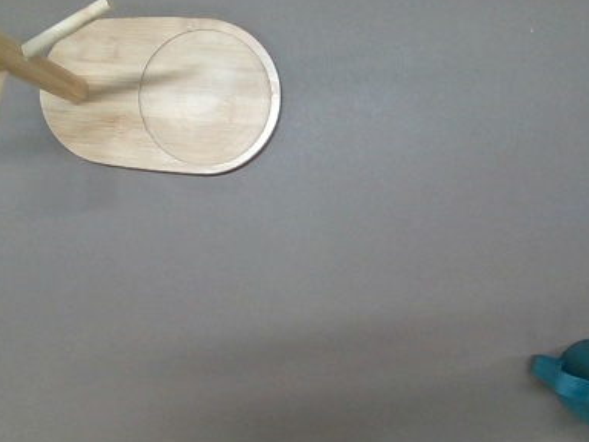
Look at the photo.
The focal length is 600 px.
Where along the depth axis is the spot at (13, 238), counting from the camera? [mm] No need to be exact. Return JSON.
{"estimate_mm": 560}
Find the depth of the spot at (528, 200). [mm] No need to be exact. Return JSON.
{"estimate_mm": 540}
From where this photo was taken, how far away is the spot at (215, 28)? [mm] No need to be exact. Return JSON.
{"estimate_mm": 541}
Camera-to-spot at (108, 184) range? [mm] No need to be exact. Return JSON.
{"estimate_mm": 555}
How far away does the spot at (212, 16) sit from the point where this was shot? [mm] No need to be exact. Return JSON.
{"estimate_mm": 549}
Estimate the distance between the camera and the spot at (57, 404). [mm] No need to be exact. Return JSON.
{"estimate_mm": 561}
